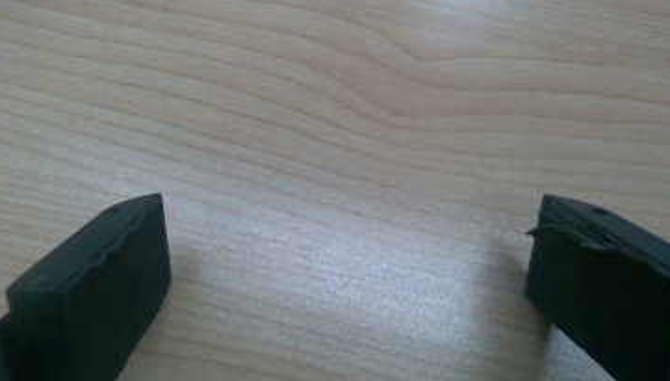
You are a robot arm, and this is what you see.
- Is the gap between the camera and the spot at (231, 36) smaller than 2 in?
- no
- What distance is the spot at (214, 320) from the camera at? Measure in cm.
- 9.3 cm
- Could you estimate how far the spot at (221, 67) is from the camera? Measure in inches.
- 5.0 in
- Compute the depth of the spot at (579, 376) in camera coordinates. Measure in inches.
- 3.6 in
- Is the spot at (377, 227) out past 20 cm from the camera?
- no
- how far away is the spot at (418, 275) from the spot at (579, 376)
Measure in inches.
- 1.6 in
